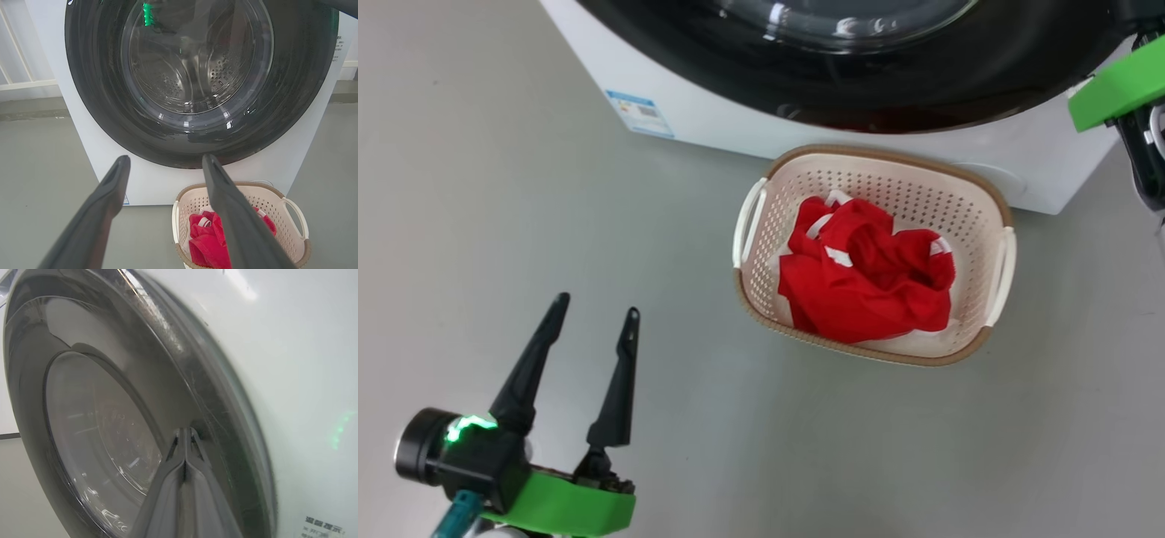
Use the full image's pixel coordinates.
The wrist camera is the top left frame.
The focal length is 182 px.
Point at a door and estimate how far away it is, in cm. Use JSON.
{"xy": [95, 93], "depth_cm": 38.4}
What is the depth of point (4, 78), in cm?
133.4
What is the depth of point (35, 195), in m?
0.782
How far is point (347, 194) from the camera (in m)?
0.645
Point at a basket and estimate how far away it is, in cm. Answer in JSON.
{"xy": [282, 220], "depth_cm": 47.8}
